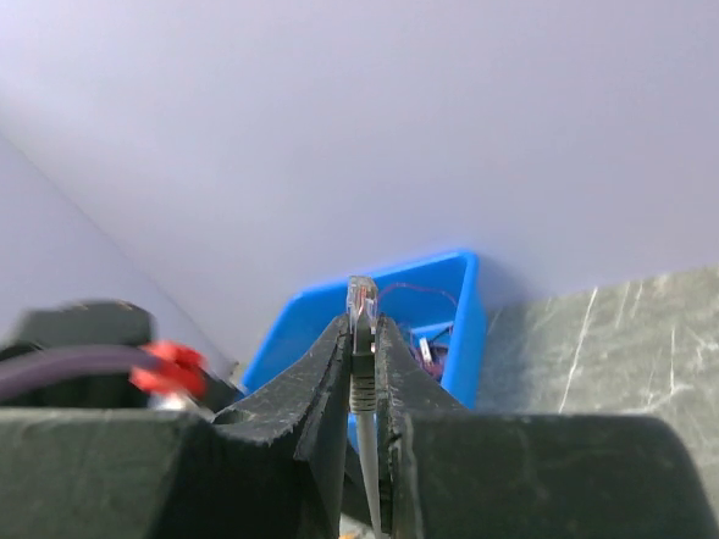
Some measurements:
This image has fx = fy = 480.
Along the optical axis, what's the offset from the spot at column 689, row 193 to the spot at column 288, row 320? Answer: 12.2 inches.
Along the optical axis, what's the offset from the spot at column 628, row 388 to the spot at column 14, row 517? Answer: -20.9 inches.
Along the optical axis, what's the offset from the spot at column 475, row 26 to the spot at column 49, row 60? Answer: 8.3 inches.
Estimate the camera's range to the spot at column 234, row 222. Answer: 33.9 inches.
